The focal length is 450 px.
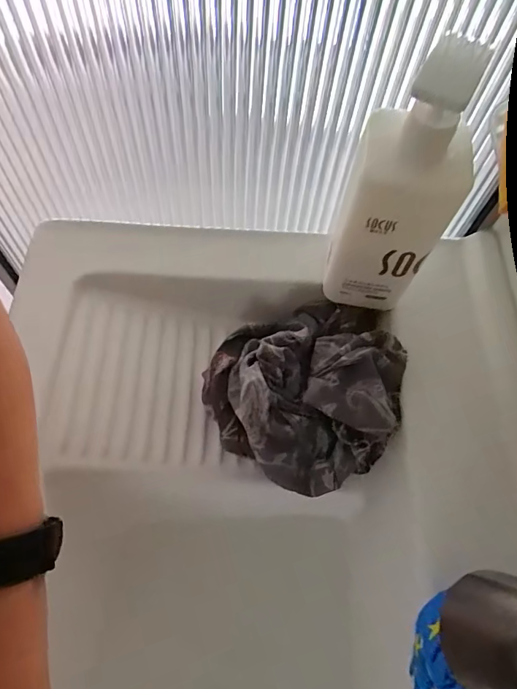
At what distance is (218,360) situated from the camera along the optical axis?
1.426ft

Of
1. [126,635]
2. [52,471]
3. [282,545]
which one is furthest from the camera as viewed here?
[282,545]

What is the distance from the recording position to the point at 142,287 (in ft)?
1.564

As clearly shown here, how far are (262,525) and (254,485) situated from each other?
0.149ft

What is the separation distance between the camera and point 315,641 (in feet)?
1.491

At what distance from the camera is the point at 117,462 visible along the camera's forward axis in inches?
16.19

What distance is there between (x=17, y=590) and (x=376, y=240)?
1.093 feet

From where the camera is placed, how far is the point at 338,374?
416 mm

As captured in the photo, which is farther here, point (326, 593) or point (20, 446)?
point (326, 593)

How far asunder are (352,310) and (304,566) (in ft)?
0.931

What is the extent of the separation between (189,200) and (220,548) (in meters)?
0.431

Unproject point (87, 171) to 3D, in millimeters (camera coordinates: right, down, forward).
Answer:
(-213, -215, 564)

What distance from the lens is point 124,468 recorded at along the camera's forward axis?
1.355ft

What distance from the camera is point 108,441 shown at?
16.45 inches

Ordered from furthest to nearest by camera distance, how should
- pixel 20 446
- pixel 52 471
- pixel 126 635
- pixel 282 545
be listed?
pixel 282 545, pixel 126 635, pixel 52 471, pixel 20 446

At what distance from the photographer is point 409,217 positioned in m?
0.345

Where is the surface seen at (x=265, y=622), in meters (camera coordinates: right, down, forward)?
(0.007, 0.291, 0.464)

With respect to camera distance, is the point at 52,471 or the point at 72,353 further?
the point at 72,353

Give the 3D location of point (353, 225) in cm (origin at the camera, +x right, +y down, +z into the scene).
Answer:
(7.5, -9.4, 36.0)

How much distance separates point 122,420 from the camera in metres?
0.431

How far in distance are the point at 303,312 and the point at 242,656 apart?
1.180 ft

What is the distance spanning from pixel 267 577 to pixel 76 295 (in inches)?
14.32

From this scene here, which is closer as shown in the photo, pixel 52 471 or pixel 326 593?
pixel 52 471
